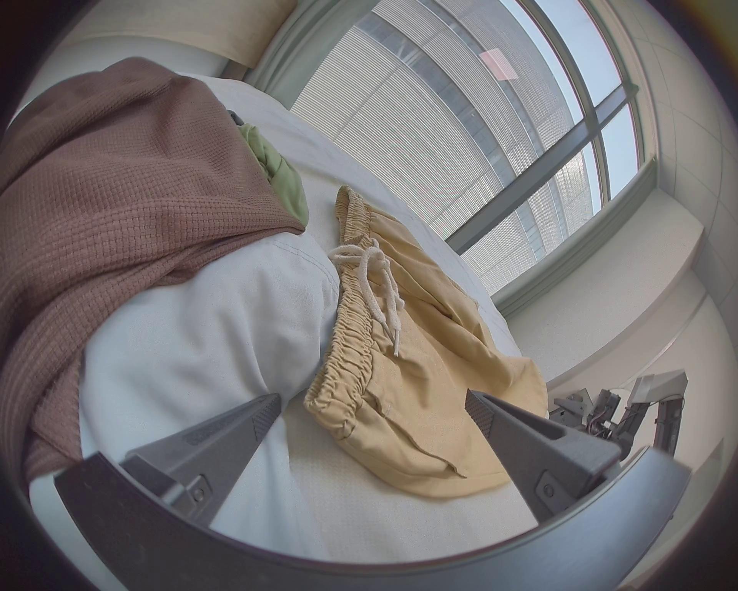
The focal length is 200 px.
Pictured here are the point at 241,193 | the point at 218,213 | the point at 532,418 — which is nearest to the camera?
the point at 532,418

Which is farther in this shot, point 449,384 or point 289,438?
point 449,384

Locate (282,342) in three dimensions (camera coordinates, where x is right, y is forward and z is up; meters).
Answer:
(-0.034, 0.076, -0.018)

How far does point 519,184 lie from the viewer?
3.481 feet

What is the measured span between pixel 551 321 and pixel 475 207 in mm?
1316

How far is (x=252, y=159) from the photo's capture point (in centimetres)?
11.5

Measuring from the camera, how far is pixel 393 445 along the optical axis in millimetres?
98

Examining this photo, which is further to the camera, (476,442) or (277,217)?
(476,442)

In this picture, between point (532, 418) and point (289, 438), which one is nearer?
point (532, 418)

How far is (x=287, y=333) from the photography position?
0.255 ft

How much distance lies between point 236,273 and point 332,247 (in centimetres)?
15.9

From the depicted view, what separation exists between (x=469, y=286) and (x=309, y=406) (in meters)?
0.83

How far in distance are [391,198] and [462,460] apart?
0.79 meters

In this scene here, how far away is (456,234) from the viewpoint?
1385mm

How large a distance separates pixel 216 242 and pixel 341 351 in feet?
0.27

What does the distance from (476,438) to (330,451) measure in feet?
0.62

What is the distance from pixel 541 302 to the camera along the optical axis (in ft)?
5.25

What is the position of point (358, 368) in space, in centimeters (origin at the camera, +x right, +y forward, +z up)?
(-0.6, 11.1, -4.1)

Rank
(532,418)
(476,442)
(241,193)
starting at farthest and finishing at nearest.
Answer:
(476,442)
(241,193)
(532,418)

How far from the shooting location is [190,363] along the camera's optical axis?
45 mm

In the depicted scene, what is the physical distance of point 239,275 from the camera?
0.227 feet

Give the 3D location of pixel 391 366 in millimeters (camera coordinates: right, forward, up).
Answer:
(17, 138, -50)

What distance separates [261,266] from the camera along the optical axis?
0.08 m
